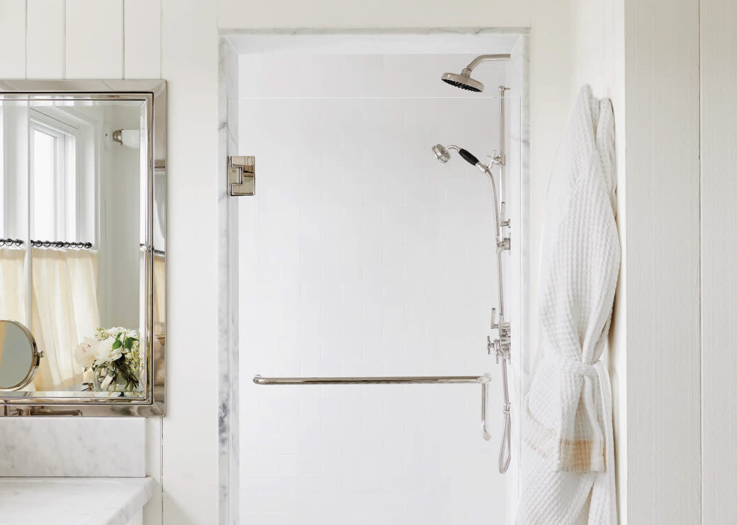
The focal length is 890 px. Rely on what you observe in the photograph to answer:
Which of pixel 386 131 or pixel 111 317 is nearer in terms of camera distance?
pixel 111 317

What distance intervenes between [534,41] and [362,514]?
1.95m

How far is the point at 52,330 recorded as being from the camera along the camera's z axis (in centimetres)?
235

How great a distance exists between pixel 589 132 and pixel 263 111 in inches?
73.6

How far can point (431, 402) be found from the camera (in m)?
3.42

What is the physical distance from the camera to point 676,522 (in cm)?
168

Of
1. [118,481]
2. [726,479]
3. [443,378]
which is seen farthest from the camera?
[443,378]

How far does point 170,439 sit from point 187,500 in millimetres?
166

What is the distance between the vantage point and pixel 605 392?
1.80 m

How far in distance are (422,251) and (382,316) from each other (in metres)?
0.29

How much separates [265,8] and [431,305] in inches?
56.6

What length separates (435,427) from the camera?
3417 mm

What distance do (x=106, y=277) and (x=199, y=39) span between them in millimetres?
662

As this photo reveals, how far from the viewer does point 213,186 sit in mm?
2338

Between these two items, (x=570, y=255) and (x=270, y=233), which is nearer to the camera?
(x=570, y=255)

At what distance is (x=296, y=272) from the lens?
3431 millimetres

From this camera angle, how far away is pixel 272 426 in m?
3.44

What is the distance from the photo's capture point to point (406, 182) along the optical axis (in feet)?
11.3

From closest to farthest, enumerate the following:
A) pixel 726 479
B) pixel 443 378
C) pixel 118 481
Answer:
pixel 726 479, pixel 118 481, pixel 443 378

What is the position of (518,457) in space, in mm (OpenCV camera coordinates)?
(373, 488, 2183)

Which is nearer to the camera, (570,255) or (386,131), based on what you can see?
(570,255)

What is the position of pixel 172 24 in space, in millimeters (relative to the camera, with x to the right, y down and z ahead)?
(-504, -611, 2353)

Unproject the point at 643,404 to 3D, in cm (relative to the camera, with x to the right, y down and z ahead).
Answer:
(53, 27, 170)
